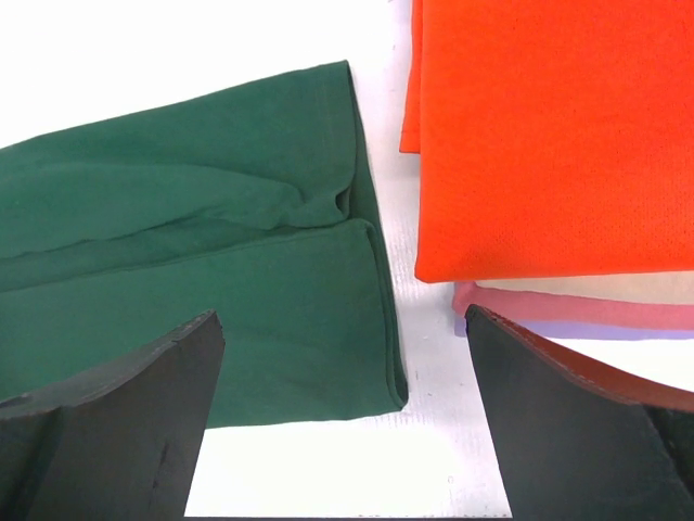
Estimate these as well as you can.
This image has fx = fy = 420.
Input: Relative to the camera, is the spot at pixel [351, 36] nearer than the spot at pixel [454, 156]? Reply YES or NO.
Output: NO
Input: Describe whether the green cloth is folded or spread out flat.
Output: The green cloth is folded.
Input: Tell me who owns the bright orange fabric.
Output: The photo can't show who owns it.
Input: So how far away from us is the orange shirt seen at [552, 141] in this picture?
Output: 17.1cm
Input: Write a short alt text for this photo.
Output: Folded fabrics on a white surface between gripper fingers
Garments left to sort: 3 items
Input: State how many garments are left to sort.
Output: 3 items
